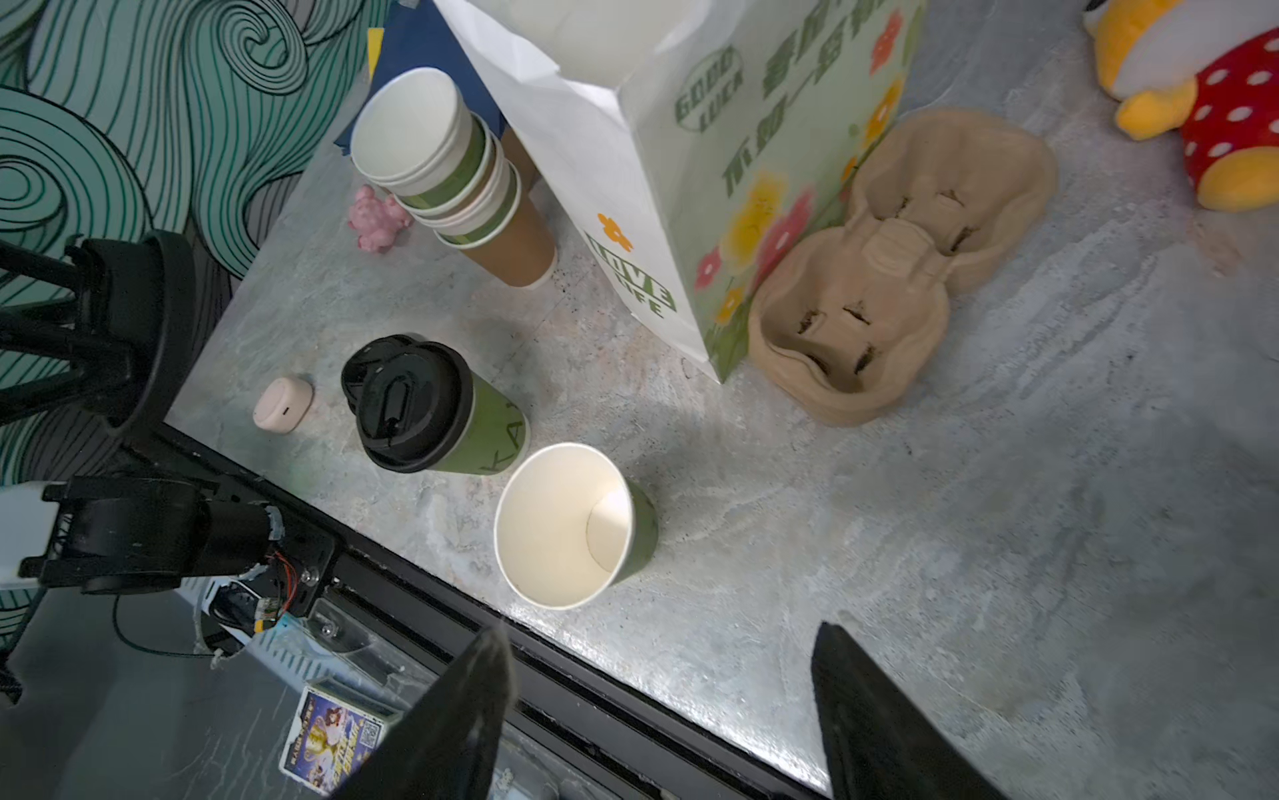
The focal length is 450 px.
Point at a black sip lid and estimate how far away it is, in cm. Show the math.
Pixel: (406, 379)
Opposite edges: (356, 420), (471, 379)
Span in pixels = sqrt((471 - 356)**2 + (420 - 379)**2) = 122 px
True span ~ 8.3 cm
Distance from the camera = focal length * true span / span in pixels = 450 * 8.3 / 122 = 30.6 cm
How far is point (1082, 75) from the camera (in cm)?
36.3
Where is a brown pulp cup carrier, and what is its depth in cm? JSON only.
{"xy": [956, 181], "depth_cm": 32.2}
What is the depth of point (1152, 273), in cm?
31.0
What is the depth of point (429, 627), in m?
0.38
